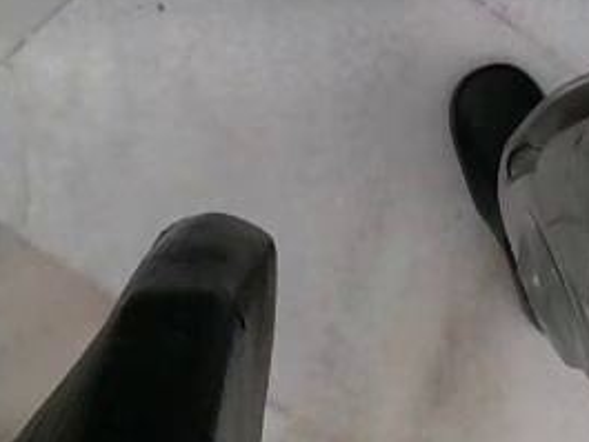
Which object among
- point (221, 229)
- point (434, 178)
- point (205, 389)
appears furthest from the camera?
point (434, 178)

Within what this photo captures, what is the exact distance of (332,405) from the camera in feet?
2.169

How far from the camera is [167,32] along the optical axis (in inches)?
24.84

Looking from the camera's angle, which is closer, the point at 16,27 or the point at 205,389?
the point at 205,389

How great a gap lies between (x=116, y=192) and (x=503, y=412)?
1.044ft

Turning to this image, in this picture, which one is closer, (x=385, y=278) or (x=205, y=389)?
(x=205, y=389)

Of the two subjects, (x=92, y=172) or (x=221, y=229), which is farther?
(x=92, y=172)

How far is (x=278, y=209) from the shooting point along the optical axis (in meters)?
0.642

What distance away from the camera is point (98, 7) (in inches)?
24.96

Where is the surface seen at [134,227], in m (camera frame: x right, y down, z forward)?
(-0.113, 0.005, 0.659)

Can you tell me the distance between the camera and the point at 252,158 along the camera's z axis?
0.639 metres

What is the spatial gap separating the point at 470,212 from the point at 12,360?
35.4 cm

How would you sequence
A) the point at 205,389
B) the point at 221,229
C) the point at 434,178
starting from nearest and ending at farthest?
the point at 205,389 < the point at 221,229 < the point at 434,178

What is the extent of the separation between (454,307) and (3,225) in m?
0.330

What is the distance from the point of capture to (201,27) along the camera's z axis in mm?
627

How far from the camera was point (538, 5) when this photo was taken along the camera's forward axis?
594 millimetres

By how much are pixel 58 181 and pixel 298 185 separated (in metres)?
0.172

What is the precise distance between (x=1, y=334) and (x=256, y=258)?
64.1 centimetres

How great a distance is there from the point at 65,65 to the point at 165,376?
2.000ft

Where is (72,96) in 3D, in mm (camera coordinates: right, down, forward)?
(-155, -87, 648)

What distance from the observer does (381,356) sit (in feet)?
2.130

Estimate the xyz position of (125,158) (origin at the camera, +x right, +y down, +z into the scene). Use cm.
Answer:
(-11.8, -4.4, 65.1)

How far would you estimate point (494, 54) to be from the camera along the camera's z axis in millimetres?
603
